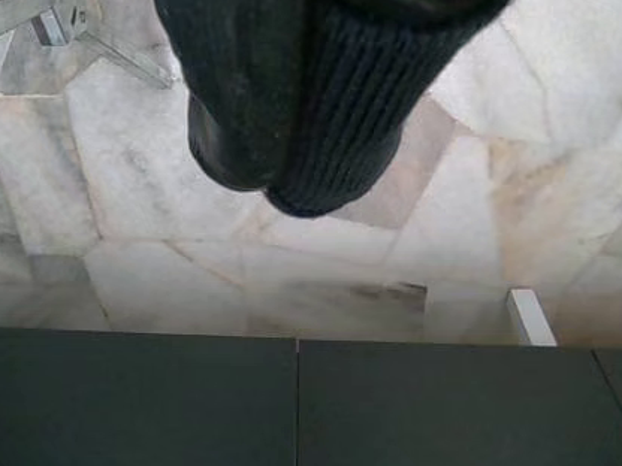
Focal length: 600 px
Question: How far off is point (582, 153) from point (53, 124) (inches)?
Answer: 28.5in

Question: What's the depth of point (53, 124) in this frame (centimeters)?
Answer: 78.5cm

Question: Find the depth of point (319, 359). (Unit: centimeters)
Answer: 70.4cm

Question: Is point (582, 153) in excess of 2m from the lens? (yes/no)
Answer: No

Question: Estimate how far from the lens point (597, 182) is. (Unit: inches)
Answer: 33.9in

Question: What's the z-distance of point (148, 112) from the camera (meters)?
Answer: 0.780m

